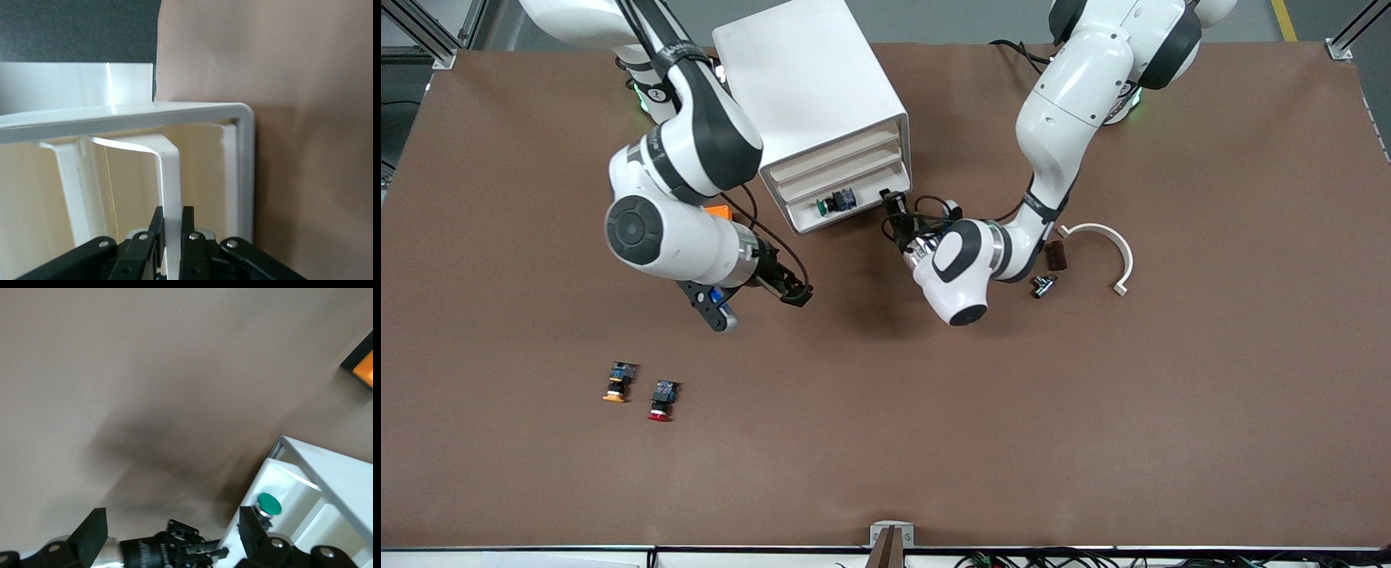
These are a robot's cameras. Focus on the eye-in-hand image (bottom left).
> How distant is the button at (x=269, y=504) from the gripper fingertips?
The button at (x=269, y=504) is 0.244m away.
